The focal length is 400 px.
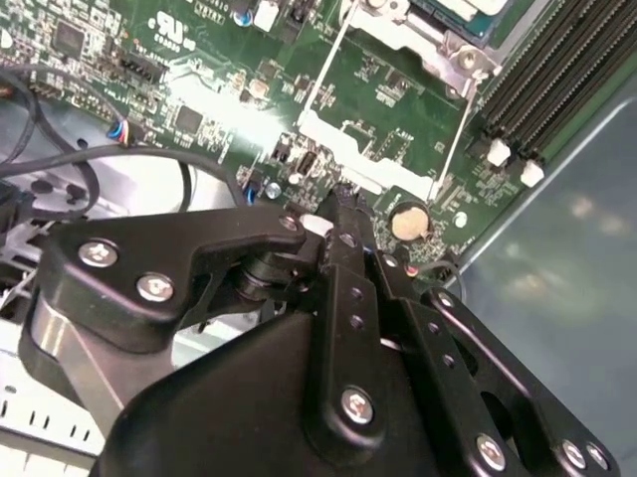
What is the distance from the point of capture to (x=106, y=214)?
232 mm

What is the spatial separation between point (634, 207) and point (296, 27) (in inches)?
7.18

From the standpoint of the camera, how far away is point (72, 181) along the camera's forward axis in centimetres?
22.4

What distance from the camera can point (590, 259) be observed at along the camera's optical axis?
0.217 metres

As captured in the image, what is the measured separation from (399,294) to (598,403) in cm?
27.2

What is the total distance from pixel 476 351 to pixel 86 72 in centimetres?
19.5

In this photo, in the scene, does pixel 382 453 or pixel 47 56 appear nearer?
pixel 382 453

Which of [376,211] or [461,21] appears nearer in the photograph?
[461,21]

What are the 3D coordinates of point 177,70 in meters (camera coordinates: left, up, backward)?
(0.062, 0.075, -0.176)

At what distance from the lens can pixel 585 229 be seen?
0.667ft

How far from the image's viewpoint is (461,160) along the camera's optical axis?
7.66 inches

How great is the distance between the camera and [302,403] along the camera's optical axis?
2.57 inches

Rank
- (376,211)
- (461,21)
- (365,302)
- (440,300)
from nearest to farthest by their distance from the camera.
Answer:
1. (365,302)
2. (440,300)
3. (461,21)
4. (376,211)

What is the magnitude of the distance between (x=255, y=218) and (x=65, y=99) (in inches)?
5.57

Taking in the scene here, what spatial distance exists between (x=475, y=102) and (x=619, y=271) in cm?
13.6

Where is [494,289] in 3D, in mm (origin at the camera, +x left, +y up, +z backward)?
(-102, -30, -226)

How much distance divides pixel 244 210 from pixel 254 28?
0.100 m

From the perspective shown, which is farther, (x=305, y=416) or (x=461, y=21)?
(x=461, y=21)

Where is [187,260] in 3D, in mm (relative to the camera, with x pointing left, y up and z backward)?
(26, -5, -79)

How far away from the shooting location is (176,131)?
0.192m

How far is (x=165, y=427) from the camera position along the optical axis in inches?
2.03

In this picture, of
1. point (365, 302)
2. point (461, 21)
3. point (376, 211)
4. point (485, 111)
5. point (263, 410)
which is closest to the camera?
point (263, 410)

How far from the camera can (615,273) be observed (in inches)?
8.80
